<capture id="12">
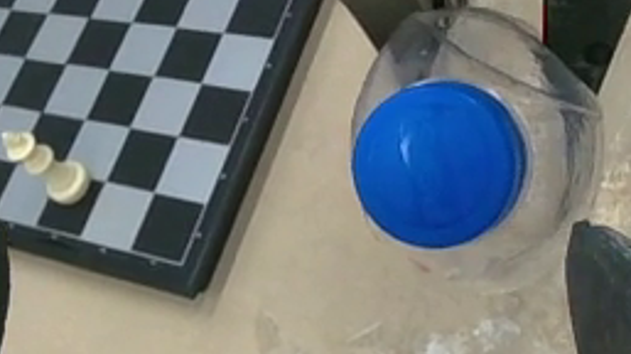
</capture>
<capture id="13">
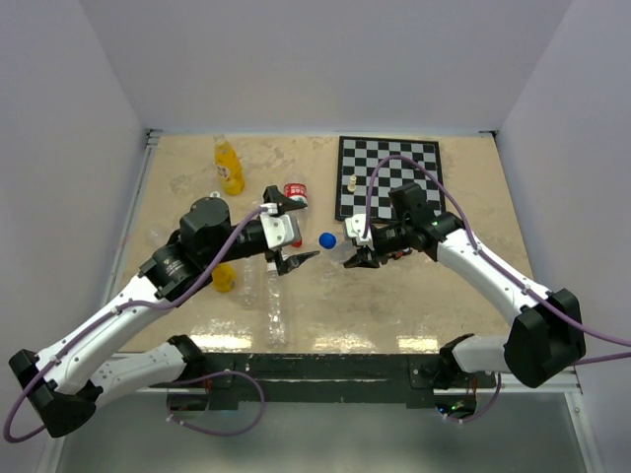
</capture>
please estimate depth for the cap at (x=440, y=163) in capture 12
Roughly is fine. 171 millimeters
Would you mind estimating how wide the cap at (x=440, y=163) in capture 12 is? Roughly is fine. 31 millimeters
